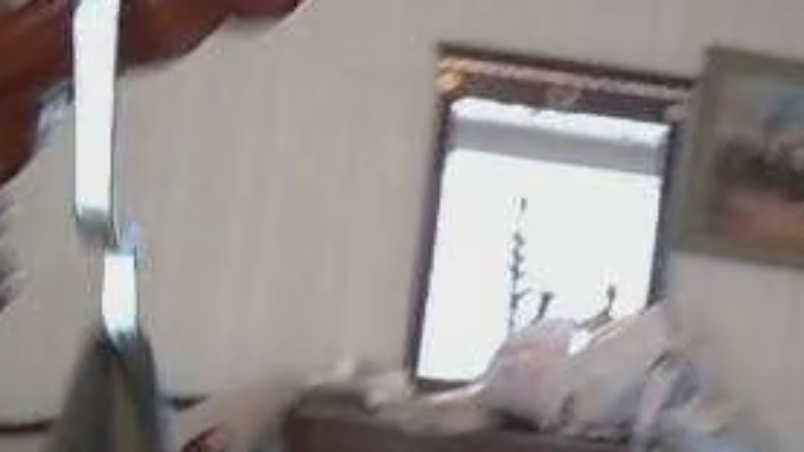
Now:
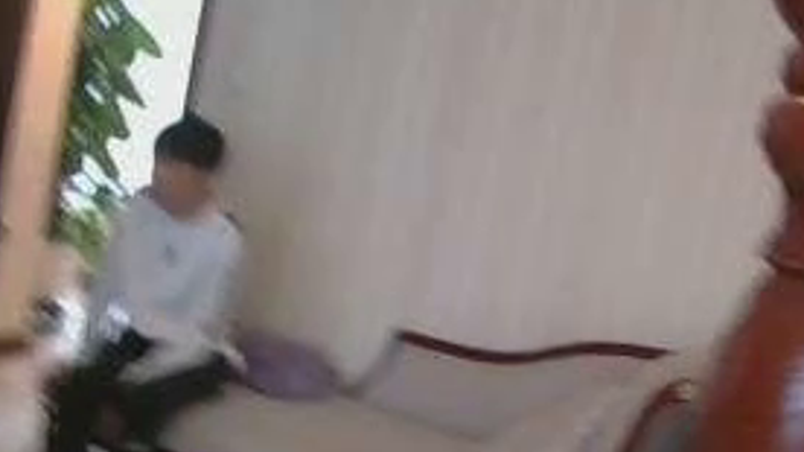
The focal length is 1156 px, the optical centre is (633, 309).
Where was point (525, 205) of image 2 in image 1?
[28, 256]
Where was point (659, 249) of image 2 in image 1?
[187, 290]
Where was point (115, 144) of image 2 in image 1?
out of view
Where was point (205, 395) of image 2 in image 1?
out of view
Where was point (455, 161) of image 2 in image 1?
out of view
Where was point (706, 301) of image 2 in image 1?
[243, 340]
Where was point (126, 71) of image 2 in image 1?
out of view
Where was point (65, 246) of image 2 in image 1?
out of view
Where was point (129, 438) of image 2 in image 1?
out of view
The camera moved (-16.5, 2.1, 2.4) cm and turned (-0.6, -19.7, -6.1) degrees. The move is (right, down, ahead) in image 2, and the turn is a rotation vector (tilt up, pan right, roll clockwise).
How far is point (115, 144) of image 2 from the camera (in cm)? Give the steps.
Match in image 1: out of view, so can't triangulate
Depth ~ 419.4 cm
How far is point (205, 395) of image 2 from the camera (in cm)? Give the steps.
Match in image 1: out of view, so can't triangulate
Depth ~ 325.3 cm
